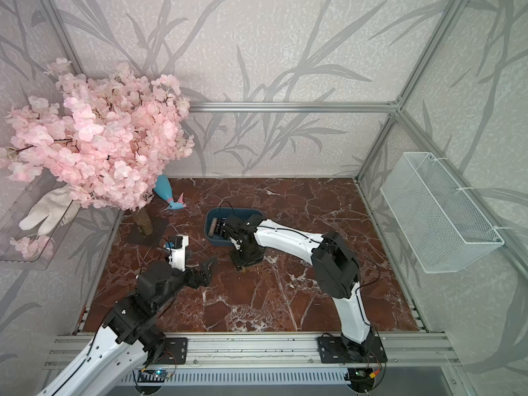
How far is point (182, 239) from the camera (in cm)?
63.3
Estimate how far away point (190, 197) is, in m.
1.159
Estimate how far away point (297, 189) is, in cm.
118.6
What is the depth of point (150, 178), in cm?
70.2
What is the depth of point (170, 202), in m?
1.107
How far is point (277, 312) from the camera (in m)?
0.829
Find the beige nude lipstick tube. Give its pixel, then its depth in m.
(211, 233), 1.010 m
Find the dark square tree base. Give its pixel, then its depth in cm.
(135, 236), 100.8 cm
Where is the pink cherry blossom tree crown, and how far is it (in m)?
(105, 154), 0.599 m
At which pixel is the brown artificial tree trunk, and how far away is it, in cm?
(141, 218), 92.1 cm
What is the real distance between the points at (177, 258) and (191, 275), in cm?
6.0
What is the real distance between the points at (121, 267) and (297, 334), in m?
0.677
